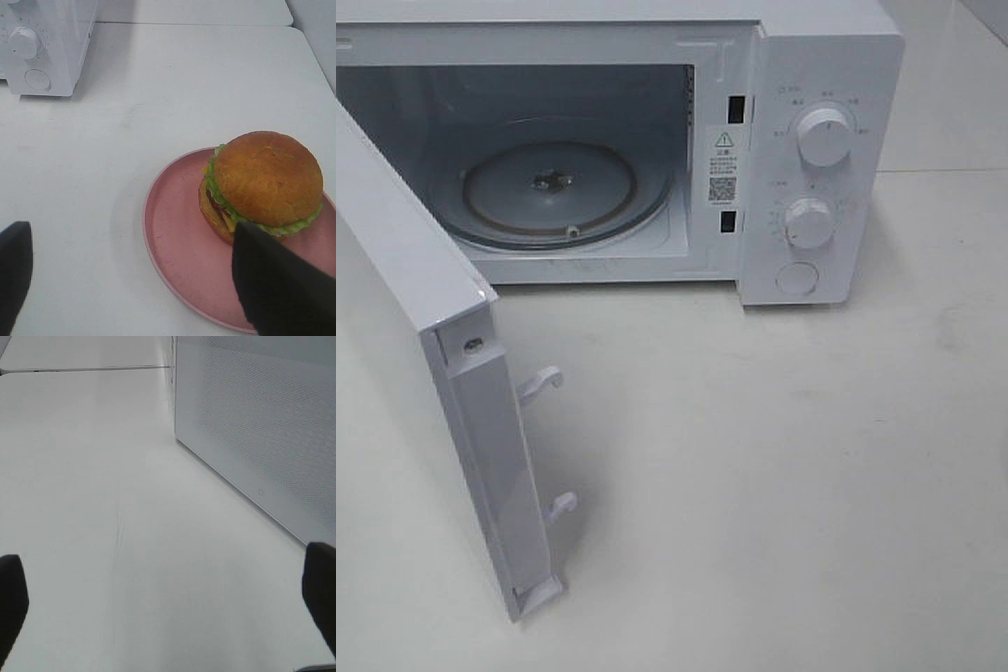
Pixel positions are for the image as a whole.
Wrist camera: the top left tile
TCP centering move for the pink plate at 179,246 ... Right by 5.2 cm, down by 14.8 cm
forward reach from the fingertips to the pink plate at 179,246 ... 20.7 cm
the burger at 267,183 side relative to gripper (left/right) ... Right
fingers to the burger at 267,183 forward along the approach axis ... 17.3 cm
